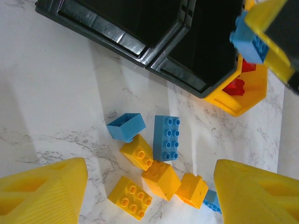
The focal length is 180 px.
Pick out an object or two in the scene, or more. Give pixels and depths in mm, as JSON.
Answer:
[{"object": "yellow container", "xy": [247, 100], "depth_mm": 352}]

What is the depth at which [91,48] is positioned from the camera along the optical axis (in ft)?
0.682

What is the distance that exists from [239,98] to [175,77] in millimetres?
185

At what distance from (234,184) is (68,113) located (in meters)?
0.170

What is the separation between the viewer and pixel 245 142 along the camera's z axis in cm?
45.5

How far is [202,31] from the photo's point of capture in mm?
325

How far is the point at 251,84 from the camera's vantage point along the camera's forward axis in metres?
0.354

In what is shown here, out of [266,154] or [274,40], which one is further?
[266,154]

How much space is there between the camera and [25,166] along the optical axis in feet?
0.551

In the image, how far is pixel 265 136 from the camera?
545mm

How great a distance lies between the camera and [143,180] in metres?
0.253

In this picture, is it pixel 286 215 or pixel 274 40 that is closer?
pixel 286 215

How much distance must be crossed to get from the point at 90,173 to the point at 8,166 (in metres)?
0.077

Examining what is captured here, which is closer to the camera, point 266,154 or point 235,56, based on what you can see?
point 235,56

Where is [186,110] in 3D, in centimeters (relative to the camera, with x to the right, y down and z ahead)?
(6.4, -0.1, 31.3)

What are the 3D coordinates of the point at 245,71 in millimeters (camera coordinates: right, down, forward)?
(186, -77, 351)

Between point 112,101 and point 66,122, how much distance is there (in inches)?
2.31

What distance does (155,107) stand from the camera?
0.269 meters
